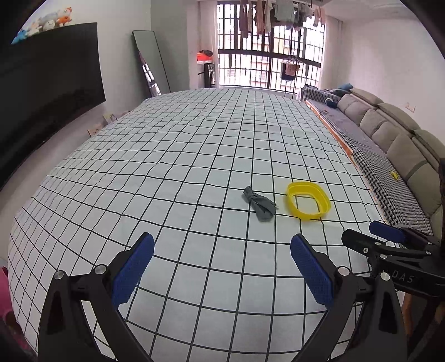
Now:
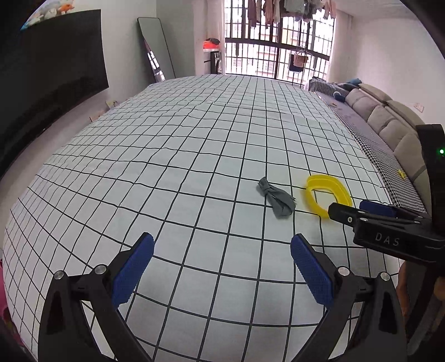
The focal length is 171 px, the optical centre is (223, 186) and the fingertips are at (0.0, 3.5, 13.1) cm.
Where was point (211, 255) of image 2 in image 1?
[202, 253]
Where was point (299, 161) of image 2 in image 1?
[282, 170]
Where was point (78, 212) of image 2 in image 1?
[84, 220]
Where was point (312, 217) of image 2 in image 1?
[293, 220]
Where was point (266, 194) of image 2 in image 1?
[250, 201]
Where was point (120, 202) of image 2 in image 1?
[122, 211]
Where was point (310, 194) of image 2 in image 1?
[290, 200]
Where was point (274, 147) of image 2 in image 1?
[260, 158]
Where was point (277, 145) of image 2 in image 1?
[263, 157]
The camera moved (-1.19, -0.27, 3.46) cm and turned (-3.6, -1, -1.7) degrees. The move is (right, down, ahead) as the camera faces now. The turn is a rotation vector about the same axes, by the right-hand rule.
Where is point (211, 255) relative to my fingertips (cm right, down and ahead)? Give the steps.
Match in image 1: (202, 253)
Lens distortion: too large to triangulate
Estimated depth ~ 16.9 cm
Right of the camera ~ -1.2 cm
Down from the camera ~ 7.2 cm
Offset = (right, down, depth) - fingertips = (-1.2, 7.2, 16.9) - (0.0, 3.5, 13.1) = (-1.2, 3.7, 3.8) cm
Would the fingertips close on that exact spot? no
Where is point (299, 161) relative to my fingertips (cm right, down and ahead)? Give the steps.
Match in image 1: (282, 170)
Lens distortion: too large to triangulate
Estimated depth ~ 28.3 cm
Right of the camera ~ 13.7 cm
Down from the camera ~ -4.4 cm
Offset = (right, down, depth) - fingertips = (13.7, -4.4, 28.3) - (0.0, 3.5, 13.1) = (13.7, -7.9, 15.2) cm
Would the fingertips close on that exact spot? no
